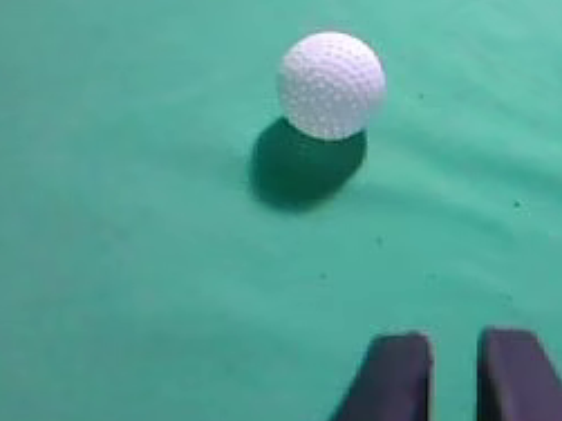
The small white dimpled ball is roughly 1.5 inches across.
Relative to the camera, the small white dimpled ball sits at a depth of 15.2 inches.
